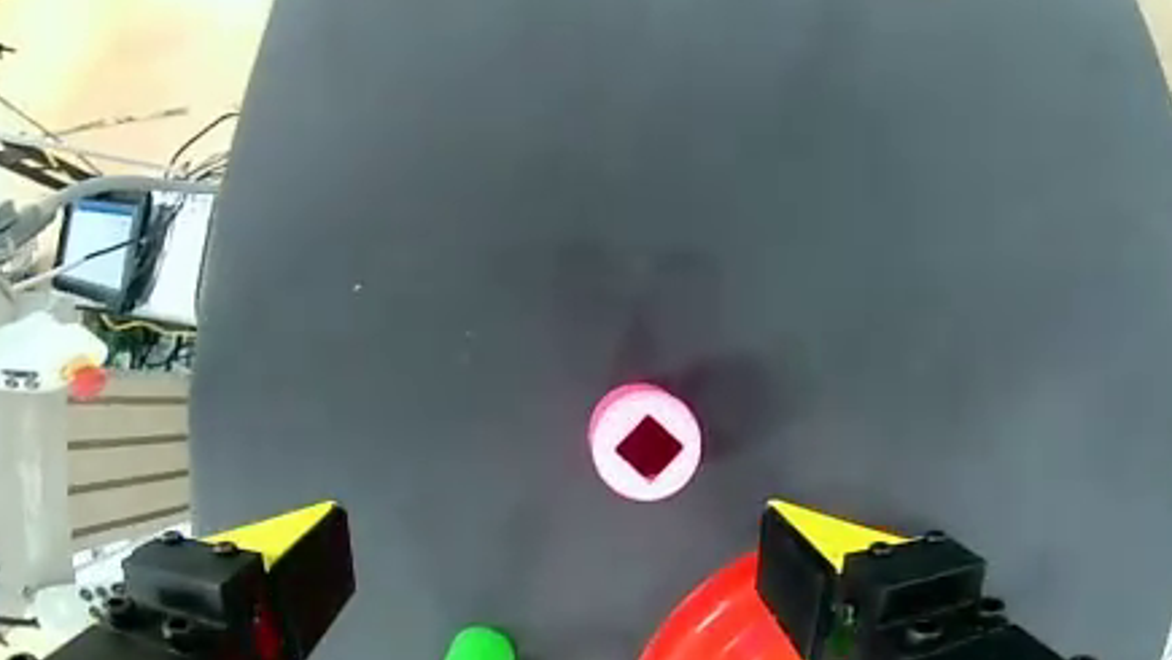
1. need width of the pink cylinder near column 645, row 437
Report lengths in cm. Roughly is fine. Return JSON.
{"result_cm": 4}
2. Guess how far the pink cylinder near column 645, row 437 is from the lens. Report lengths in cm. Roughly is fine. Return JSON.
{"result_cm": 18}
